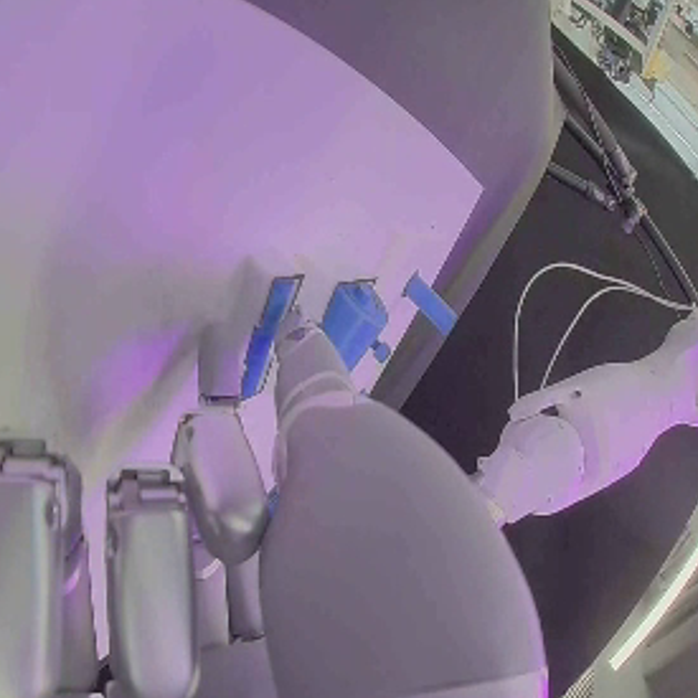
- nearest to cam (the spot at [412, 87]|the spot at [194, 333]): the spot at [194, 333]
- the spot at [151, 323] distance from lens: 0.098 m
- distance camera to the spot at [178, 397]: 0.128 m
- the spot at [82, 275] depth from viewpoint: 0.071 m
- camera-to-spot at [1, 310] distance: 0.053 m
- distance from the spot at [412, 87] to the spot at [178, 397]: 0.152 m
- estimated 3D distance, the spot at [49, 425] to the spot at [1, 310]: 0.039 m
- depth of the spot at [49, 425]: 0.078 m
